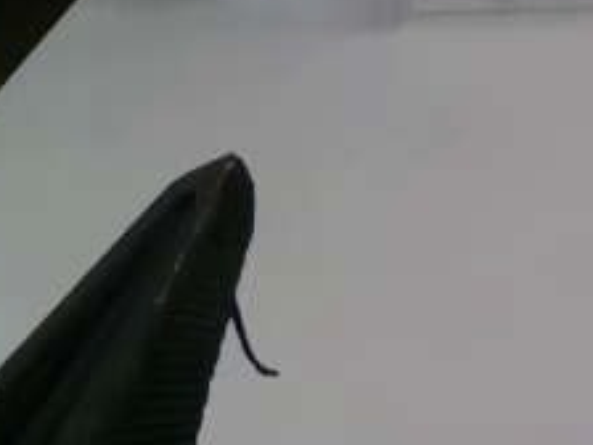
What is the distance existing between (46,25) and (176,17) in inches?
75.24

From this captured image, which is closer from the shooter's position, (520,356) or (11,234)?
(520,356)

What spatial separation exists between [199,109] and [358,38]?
9.8 cm

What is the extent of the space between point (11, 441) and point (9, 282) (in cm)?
29.7

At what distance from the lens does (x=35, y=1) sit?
8.001ft

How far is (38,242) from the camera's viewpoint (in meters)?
0.382

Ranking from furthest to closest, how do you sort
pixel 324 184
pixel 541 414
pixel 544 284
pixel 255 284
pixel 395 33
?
pixel 395 33, pixel 324 184, pixel 255 284, pixel 544 284, pixel 541 414

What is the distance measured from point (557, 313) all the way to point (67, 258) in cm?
19.7

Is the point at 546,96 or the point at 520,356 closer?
the point at 520,356

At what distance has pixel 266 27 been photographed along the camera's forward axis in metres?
0.500

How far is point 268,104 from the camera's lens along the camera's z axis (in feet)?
1.430

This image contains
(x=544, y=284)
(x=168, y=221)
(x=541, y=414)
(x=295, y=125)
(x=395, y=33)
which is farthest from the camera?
(x=395, y=33)

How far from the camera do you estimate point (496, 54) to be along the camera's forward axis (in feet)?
1.440

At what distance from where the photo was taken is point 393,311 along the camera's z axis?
0.314m

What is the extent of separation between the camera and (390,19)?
1.599 ft

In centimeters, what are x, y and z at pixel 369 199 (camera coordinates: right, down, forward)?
(3.2, -1.0, 36.6)

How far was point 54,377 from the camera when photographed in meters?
0.086

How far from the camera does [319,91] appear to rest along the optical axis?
1.443 feet

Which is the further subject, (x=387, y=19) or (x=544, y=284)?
(x=387, y=19)

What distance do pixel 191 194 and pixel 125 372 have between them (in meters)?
0.029

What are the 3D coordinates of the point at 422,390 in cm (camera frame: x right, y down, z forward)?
(4.2, 5.6, 28.3)

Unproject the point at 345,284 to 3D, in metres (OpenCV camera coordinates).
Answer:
(0.020, 0.023, 0.329)

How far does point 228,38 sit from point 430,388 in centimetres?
27.7
